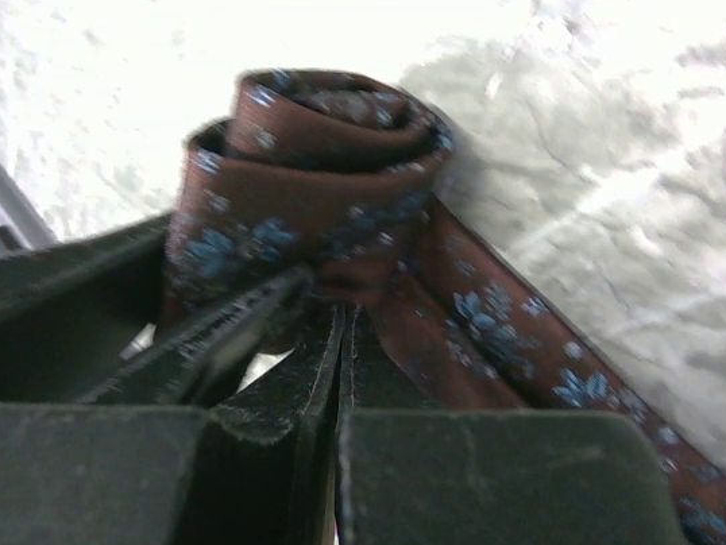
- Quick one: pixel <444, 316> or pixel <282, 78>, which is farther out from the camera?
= pixel <444, 316>
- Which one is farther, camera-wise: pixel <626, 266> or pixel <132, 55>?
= pixel <132, 55>
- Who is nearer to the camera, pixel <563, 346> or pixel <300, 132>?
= pixel <300, 132>
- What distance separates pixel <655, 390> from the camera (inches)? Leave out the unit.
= 4.9
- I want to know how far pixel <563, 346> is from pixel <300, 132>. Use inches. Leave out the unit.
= 3.2
